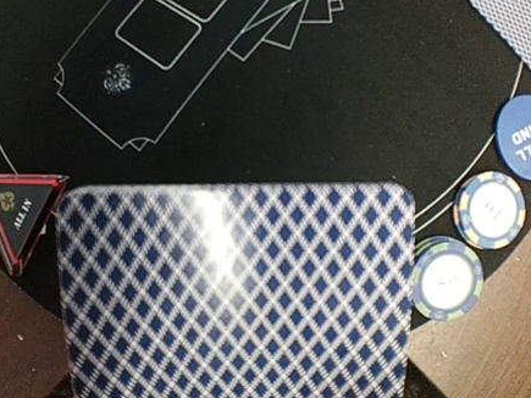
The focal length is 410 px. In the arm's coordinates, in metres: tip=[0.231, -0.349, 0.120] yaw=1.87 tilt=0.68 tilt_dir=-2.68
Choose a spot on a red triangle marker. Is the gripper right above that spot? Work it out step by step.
Red triangle marker: at (18, 213)
Where the gripper would land: (245, 353)
Gap right in the picture ~ -0.148 m
Gap up in the picture ~ 0.039 m
Picture right, in the arm's axes = (cos(yaw), sin(yaw)) = (cos(1.87), sin(1.87)) = (-0.295, 0.956)
Picture up, in the arm's axes = (-sin(yaw), cos(yaw)) = (-0.956, -0.295)
Move = gap right * picture right + gap up * picture up = -0.148 * (-0.295, 0.956) + 0.039 * (-0.956, -0.295) = (0.006, -0.153) m
Target = tip + move = (0.231, -0.349) + (0.006, -0.153) = (0.237, -0.502) m
Length of the move = sqrt(0.006**2 + (-0.153)**2) = 0.153 m
Lined up (within 0.02 m)? 0.153 >= 0.02, so no
